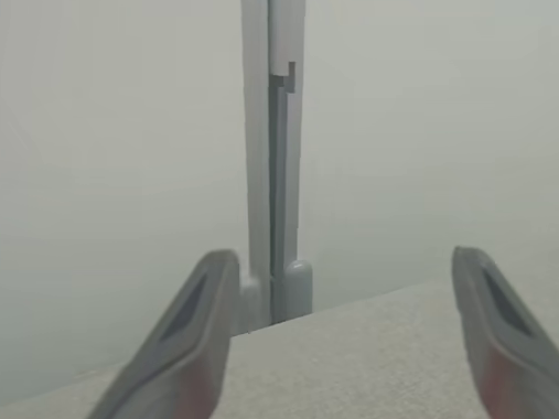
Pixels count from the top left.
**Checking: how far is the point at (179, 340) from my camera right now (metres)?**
0.081 metres.

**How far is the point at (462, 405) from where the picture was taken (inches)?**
It's 12.2 inches away.

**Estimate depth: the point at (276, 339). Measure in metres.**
Roughly 0.389 metres.

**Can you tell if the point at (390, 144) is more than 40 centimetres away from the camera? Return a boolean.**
True

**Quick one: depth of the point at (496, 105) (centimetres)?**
I'd estimate 73.0 centimetres.

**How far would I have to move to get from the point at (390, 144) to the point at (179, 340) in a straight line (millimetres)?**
About 638 millimetres apart.

